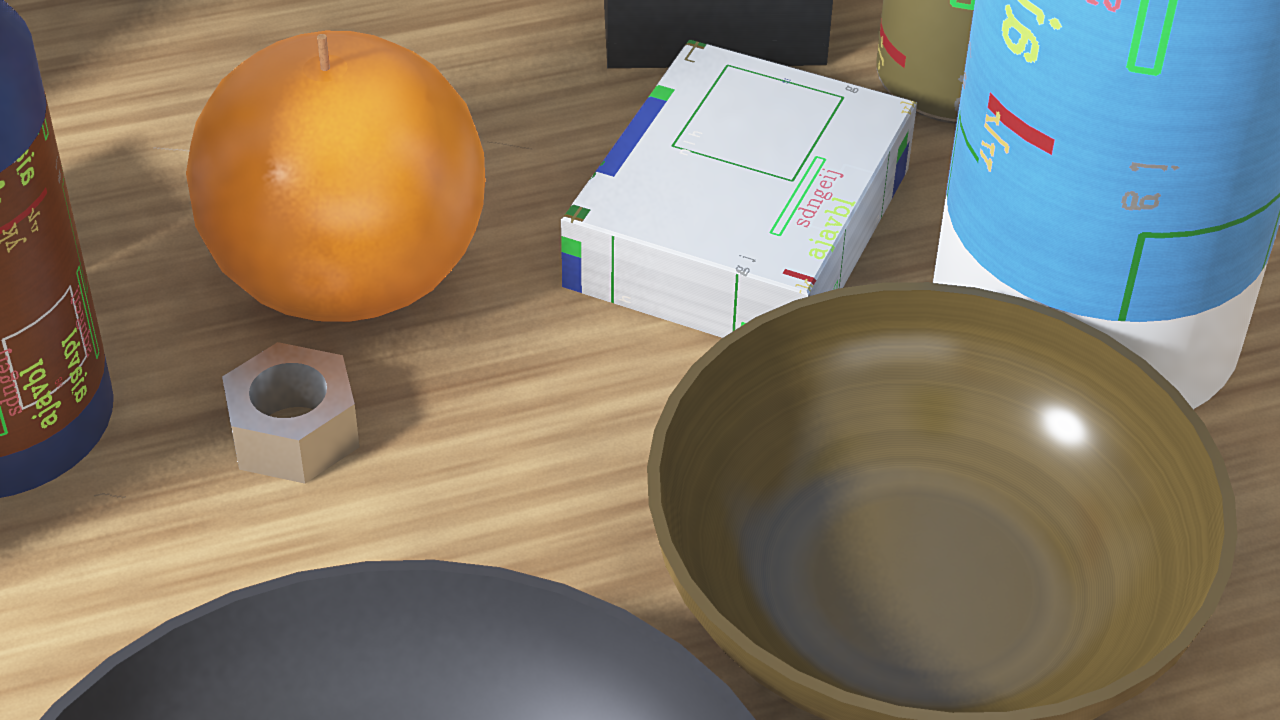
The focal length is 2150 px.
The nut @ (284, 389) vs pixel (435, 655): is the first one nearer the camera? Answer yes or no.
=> No
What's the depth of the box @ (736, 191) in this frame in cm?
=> 60.7
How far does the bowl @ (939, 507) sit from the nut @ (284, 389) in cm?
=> 17.7
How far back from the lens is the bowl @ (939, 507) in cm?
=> 55.5
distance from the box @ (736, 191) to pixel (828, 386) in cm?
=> 7.3
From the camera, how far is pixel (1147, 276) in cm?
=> 54.2
